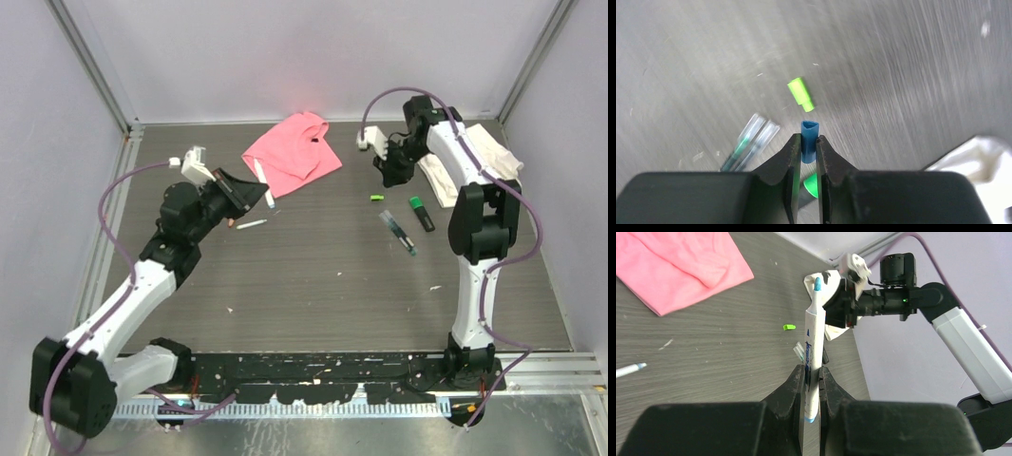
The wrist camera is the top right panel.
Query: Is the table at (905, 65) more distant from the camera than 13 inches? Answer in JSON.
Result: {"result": false}
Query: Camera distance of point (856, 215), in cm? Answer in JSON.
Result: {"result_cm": 3}
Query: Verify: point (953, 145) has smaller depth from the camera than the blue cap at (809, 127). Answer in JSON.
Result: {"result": false}
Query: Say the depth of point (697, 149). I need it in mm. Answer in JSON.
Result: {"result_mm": 235}
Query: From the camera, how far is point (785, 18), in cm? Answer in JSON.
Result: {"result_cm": 19}
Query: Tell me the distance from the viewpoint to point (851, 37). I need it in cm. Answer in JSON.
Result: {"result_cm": 19}
